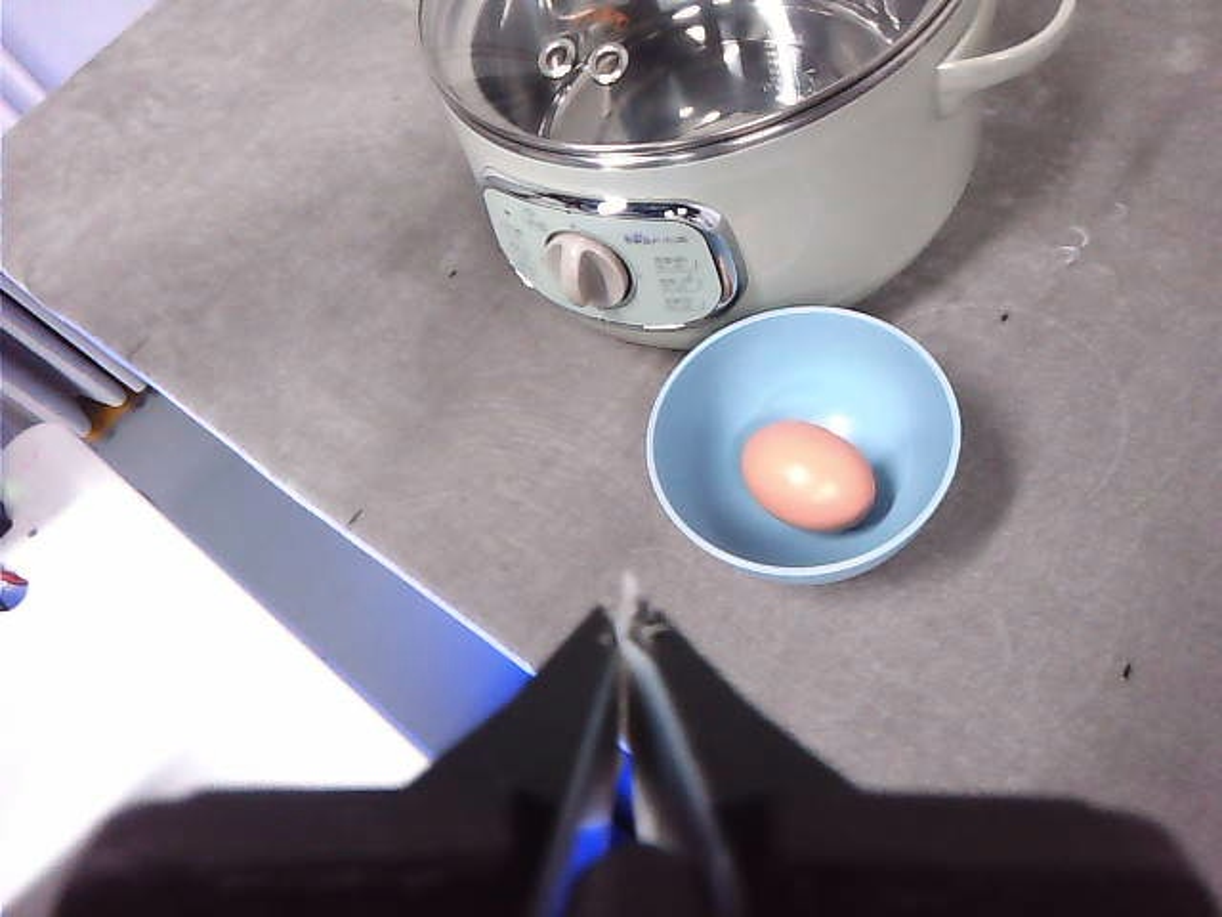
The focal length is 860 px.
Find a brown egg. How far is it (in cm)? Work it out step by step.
Position in the image: (808, 476)
Edges: (744, 445), (869, 508)
Span in the image = √((869 - 744)² + (508 - 445)²) = 140 px
Real span ≈ 5.8 cm
Distance from the camera = focal length × real span / span in the image = 860 × 5.8 / 140 = 35.6 cm
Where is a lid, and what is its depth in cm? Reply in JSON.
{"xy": [554, 75], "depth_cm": 43.2}
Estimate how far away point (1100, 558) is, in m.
0.337
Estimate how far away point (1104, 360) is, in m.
0.376
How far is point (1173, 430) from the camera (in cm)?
35.4
